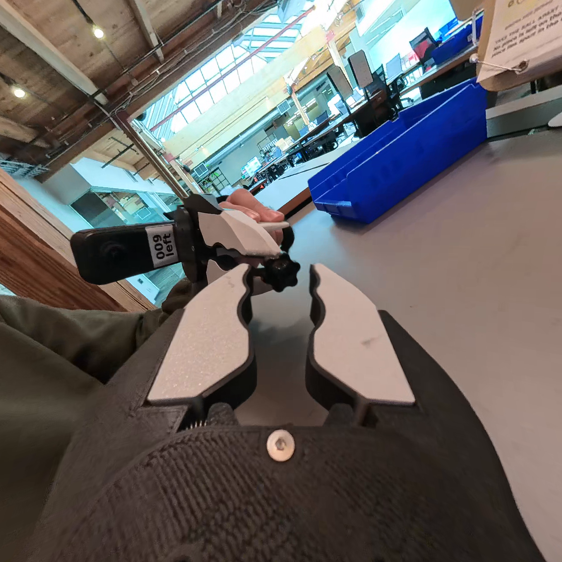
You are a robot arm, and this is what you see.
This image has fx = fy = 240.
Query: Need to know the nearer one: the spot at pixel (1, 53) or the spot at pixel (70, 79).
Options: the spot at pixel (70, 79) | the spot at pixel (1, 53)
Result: the spot at pixel (1, 53)
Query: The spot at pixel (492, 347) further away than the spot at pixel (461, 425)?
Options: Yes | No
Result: Yes
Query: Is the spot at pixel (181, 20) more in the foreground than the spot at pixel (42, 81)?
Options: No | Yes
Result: No
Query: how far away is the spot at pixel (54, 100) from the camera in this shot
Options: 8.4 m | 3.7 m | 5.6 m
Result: 3.7 m
